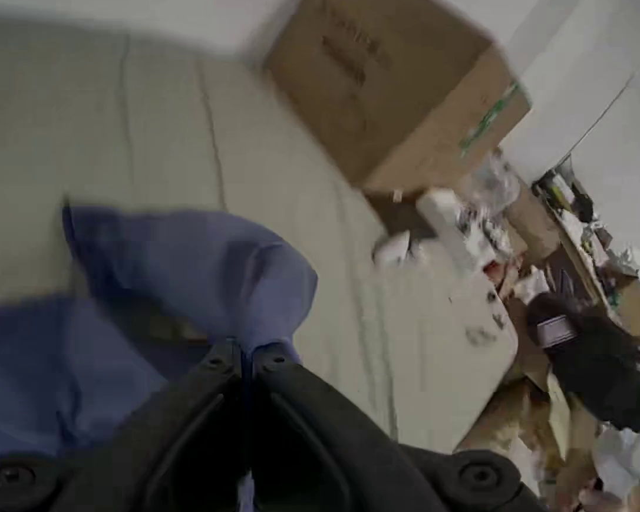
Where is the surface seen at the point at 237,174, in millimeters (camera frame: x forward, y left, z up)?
(558, 142, 141)

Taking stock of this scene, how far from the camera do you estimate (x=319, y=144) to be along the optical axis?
2.775ft

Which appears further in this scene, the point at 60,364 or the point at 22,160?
the point at 22,160

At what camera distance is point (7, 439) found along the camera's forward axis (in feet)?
0.538

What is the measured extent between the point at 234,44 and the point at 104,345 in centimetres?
98.6

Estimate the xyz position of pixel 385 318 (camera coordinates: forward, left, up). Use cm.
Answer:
(59.8, -11.8, -11.2)

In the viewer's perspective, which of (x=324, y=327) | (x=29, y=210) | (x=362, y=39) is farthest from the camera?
(x=362, y=39)

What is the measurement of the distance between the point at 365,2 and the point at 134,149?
72.1cm

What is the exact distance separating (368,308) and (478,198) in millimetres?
980

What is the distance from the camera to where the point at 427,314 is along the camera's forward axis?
0.701 meters

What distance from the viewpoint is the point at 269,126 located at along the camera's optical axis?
732mm

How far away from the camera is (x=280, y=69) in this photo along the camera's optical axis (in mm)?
957

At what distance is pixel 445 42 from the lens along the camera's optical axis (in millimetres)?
613

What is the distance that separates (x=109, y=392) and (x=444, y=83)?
2.537ft

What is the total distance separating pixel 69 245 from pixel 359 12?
0.874 meters

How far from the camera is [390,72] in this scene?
2.343ft

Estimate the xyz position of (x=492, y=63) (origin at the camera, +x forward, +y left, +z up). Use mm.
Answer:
(598, -400, 389)

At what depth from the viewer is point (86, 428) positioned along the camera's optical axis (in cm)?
21.5

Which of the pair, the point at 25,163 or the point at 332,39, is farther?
the point at 332,39

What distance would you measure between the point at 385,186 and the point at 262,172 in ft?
1.281

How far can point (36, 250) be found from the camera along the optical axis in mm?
269

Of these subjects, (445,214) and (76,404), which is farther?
(445,214)

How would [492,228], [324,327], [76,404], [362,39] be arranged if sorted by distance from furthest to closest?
[492,228]
[362,39]
[324,327]
[76,404]
